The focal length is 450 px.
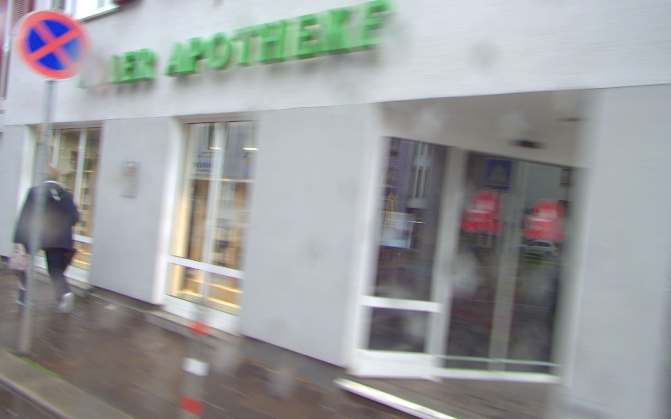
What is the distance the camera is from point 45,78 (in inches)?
156

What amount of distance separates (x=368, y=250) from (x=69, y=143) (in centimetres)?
714

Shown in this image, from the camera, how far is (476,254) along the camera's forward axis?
676cm

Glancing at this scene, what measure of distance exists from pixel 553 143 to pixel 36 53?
4735mm

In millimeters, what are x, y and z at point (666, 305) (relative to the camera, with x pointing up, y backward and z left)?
(-539, -2607, -1935)

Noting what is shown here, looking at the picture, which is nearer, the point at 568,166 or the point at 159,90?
the point at 568,166

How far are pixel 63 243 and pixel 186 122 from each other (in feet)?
6.68

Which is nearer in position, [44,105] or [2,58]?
[44,105]

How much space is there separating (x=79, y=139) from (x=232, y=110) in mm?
3699

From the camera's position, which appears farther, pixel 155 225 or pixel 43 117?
pixel 43 117

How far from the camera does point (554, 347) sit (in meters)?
6.13

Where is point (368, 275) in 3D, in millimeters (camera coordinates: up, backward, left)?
(-561, -3951, -294)

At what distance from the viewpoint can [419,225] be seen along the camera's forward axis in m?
9.20

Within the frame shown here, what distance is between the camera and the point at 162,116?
5.51 meters

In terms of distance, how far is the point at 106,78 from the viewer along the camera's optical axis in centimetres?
604

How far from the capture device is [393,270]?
7.84 m

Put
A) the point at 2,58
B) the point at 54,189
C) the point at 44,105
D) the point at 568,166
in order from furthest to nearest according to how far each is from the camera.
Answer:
the point at 2,58
the point at 44,105
the point at 54,189
the point at 568,166

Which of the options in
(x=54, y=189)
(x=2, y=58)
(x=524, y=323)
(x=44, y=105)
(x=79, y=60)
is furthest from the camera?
(x=2, y=58)

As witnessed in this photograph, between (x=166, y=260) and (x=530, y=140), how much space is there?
13.9 feet

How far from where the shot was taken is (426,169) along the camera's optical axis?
904 centimetres

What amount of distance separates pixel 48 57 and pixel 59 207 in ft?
6.83

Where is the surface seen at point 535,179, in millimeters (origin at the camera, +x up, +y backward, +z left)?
(491, -7928, -3519)

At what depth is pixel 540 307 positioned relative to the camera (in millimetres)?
8140
